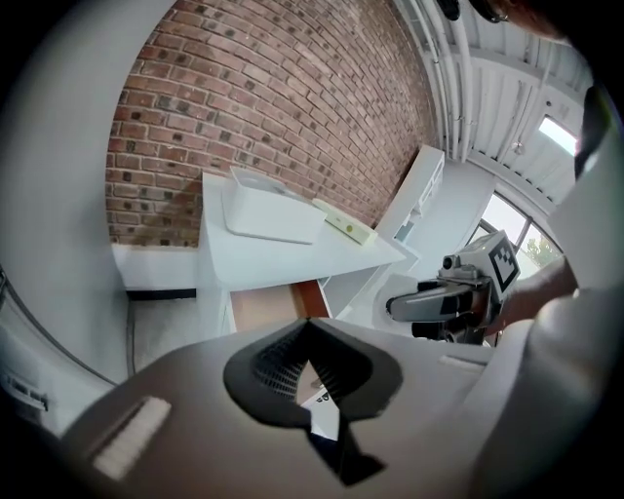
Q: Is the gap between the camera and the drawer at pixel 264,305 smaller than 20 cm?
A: no
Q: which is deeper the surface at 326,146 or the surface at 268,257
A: the surface at 326,146
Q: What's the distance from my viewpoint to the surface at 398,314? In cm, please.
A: 13.0 cm
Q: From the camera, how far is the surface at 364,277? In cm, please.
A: 89.3 cm
